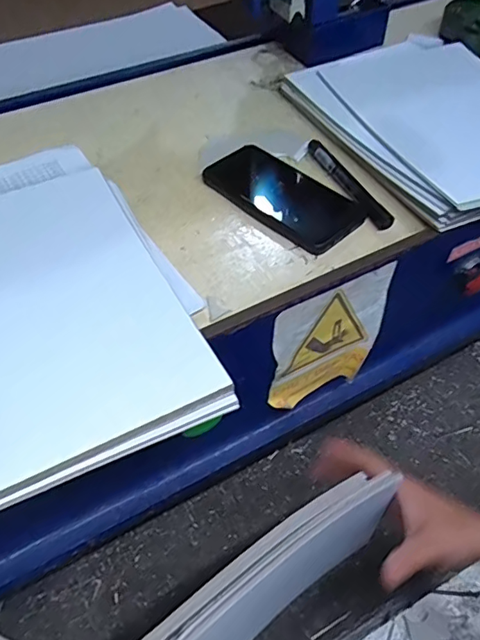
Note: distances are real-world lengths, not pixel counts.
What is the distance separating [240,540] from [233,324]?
0.329 meters

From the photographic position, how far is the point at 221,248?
461 mm

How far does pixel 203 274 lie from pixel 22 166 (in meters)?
0.262

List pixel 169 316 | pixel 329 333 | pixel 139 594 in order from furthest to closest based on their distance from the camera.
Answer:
pixel 139 594, pixel 329 333, pixel 169 316

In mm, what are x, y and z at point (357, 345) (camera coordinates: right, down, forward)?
(122, 26, 529)

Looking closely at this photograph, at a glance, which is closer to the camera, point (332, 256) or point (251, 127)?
point (332, 256)

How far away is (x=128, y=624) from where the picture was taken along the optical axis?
21.90 inches

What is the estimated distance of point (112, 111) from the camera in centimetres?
61.2

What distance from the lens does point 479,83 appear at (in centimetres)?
63.7

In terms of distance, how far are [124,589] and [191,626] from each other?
22.9 cm

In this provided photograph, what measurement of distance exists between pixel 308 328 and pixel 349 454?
142 mm

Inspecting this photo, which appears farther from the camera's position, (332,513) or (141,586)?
(141,586)

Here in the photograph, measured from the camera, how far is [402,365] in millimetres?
612

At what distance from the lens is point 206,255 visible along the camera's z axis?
456mm

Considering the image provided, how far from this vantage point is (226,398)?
344 mm

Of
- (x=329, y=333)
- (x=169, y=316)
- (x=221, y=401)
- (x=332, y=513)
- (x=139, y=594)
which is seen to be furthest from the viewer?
(x=139, y=594)

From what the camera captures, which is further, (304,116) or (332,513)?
(304,116)

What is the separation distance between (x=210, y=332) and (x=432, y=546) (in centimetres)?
27.1

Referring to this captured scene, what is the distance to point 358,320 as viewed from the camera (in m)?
0.498

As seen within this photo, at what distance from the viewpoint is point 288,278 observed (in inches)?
17.21

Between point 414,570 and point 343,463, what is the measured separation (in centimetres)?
11.1

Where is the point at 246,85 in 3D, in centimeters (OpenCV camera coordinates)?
(0.8, -29.9, 64.9)

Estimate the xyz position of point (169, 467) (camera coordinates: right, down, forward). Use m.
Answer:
(-0.072, 0.151, 0.522)
